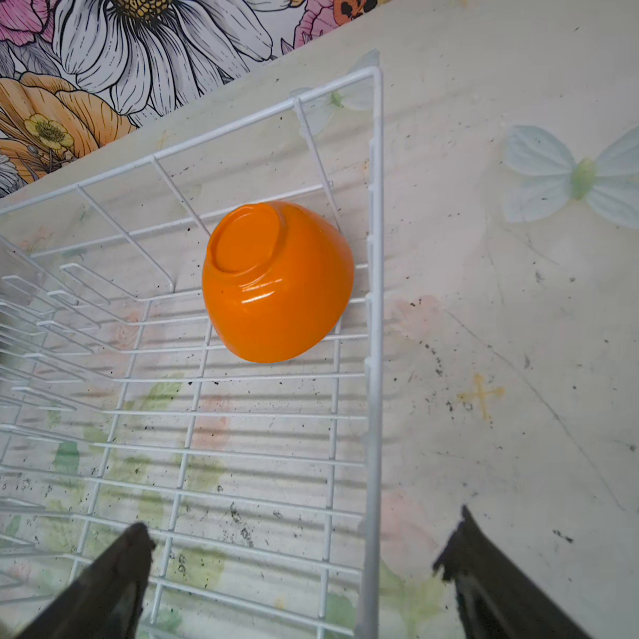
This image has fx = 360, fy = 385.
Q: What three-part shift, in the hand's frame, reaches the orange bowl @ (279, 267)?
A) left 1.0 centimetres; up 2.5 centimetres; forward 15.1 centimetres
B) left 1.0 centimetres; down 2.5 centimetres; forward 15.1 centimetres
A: A
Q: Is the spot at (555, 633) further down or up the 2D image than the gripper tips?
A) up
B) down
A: B
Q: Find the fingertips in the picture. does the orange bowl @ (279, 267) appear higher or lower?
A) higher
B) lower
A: A
